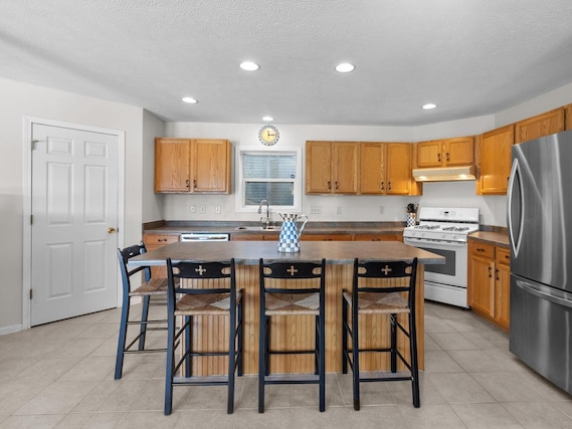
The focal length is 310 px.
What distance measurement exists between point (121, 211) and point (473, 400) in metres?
3.92

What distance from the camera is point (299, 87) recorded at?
3.23 meters

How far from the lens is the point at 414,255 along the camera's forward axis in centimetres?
220

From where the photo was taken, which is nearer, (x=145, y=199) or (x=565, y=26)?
(x=565, y=26)

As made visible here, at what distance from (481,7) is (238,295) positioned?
7.82 feet

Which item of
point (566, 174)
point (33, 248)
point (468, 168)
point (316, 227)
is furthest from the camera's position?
point (316, 227)

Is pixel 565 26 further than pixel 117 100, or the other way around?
pixel 117 100

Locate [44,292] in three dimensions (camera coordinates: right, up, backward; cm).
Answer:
(-253, -82, -338)

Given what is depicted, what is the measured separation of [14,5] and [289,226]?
2.23 m

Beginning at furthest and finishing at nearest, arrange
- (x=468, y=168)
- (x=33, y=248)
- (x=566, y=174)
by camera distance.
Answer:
(x=468, y=168), (x=33, y=248), (x=566, y=174)

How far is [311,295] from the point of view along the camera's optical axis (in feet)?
7.12

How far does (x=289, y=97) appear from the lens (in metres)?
3.54

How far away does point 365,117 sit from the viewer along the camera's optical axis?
4203 mm

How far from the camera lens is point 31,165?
3.27 metres

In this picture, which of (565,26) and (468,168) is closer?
(565,26)

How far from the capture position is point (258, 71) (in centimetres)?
287

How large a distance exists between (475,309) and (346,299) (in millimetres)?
2278

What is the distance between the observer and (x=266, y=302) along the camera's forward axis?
2.01 meters

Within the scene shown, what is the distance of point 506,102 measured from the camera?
355 cm

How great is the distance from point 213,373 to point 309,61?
8.45 feet

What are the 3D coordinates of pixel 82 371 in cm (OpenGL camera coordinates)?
(-153, -119, -243)

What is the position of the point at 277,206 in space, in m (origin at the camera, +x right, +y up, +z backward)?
(-0.12, 0.12, -4.79)

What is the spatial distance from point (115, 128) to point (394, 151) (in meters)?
3.65
